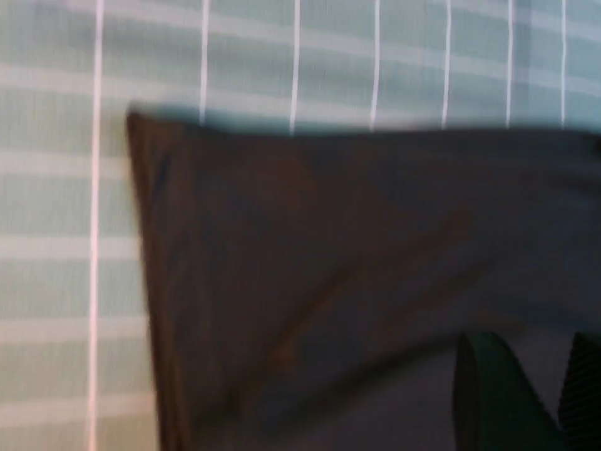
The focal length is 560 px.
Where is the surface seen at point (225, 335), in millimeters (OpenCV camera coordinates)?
(-37, 55, 282)

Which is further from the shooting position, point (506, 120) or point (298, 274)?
point (506, 120)

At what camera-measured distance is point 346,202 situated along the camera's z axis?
30.4 centimetres

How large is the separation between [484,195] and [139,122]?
203 millimetres

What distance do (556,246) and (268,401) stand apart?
0.212 meters

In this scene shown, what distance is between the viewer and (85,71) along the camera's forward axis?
0.837ft

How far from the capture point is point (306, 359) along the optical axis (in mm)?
300

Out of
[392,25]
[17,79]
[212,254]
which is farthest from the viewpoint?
[392,25]

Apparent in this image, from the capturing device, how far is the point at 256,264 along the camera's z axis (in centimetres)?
28.6

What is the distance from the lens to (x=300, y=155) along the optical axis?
0.293 metres

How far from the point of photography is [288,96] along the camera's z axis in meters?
0.292

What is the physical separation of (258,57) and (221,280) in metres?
0.113

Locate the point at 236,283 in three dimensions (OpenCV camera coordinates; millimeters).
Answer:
(-32, 29, 283)

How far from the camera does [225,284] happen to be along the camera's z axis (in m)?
0.280

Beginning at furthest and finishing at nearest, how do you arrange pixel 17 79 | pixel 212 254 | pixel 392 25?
pixel 392 25 > pixel 212 254 > pixel 17 79

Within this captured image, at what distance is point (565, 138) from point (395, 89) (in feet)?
0.429

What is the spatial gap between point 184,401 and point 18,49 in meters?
0.174

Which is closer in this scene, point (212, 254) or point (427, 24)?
point (212, 254)

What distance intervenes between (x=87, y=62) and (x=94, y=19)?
1.9cm

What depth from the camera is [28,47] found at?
0.246 metres

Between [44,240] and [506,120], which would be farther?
[506,120]

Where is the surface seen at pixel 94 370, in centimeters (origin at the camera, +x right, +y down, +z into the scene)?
(-9.3, 6.6, 26.0)

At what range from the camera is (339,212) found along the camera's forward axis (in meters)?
0.302
